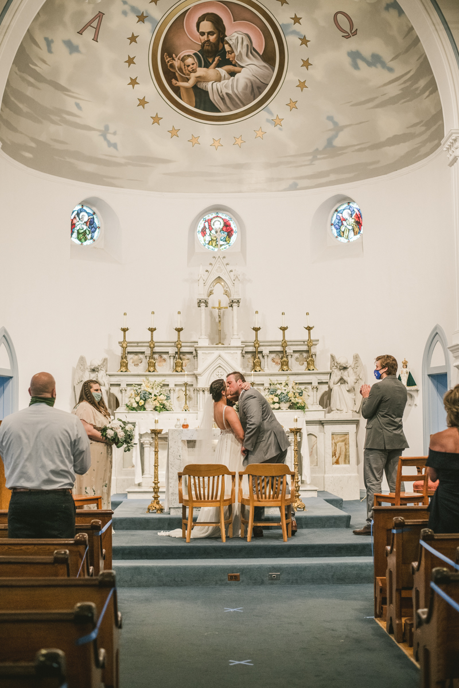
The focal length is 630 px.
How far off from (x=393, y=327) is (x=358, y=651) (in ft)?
27.9

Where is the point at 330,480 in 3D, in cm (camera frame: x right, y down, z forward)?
(163, 221, 1021)

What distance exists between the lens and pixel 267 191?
13.0 metres

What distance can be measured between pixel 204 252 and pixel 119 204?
1.98 m

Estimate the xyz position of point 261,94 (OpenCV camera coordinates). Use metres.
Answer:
(0.62, -4.85, 12.24)

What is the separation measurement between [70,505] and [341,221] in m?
10.3

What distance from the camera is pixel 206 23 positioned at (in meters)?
11.7

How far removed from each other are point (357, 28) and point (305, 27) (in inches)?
37.2

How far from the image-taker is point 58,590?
2.50m

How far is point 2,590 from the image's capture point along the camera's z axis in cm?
250

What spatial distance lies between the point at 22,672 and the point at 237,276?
34.7 feet

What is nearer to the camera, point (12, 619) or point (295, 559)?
point (12, 619)

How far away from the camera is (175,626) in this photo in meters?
4.36

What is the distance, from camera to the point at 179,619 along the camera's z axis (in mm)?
4539

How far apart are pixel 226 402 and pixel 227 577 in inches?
68.8

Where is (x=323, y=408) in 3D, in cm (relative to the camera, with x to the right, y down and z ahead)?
(170, 116, 1139)

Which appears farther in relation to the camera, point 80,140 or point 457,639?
point 80,140

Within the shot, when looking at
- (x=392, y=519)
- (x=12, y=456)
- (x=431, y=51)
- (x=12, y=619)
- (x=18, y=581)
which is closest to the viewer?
(x=12, y=619)

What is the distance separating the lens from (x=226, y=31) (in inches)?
464

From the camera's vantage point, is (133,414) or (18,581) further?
(133,414)

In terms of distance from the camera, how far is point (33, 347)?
36.9 ft

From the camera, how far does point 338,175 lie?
1253cm

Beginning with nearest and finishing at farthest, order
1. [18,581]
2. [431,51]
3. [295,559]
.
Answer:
[18,581] → [295,559] → [431,51]
